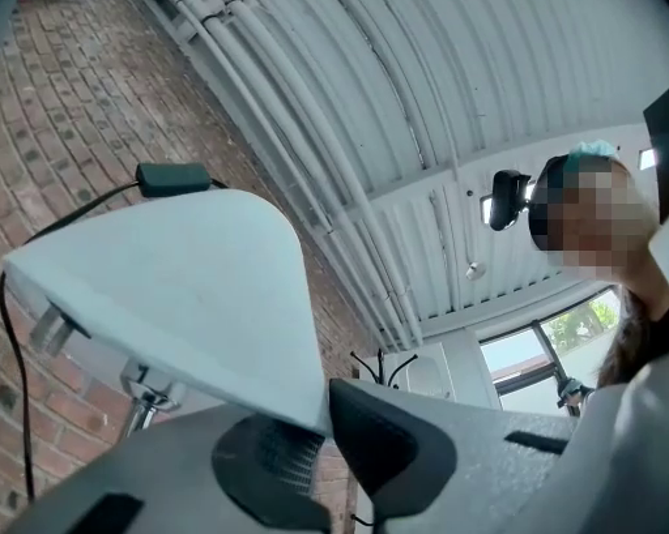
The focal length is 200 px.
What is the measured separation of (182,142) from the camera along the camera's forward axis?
1.882ft

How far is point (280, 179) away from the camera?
48.36 inches

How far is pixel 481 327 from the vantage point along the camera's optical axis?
2.117 m

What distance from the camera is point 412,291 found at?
2.206 metres

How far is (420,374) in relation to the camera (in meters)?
1.012

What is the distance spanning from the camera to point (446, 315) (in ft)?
7.823

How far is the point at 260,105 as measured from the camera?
0.882 m

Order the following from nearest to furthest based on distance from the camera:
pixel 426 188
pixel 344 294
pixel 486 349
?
pixel 426 188
pixel 344 294
pixel 486 349

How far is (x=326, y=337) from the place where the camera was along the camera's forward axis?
3.554 feet

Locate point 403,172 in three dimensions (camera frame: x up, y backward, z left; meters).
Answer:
(0.743, -1.456, -0.540)

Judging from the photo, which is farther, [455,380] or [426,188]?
[455,380]

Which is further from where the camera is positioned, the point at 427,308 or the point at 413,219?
the point at 427,308

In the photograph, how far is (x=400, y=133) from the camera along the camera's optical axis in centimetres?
128.2

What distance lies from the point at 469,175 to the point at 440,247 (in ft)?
2.563

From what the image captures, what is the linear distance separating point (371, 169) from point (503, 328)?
2.520m

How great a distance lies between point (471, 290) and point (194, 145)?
9.129 feet

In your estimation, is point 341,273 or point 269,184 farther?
point 341,273

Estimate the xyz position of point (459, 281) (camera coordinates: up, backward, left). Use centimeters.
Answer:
(-14.6, -206.6, -142.7)

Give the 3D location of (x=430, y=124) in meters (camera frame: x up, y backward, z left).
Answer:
(1.035, -1.205, -0.697)

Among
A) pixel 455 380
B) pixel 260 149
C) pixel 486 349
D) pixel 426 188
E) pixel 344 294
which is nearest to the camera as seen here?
pixel 260 149

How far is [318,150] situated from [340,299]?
3.762ft

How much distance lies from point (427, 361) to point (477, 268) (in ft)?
3.017

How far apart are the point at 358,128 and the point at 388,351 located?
243.7cm
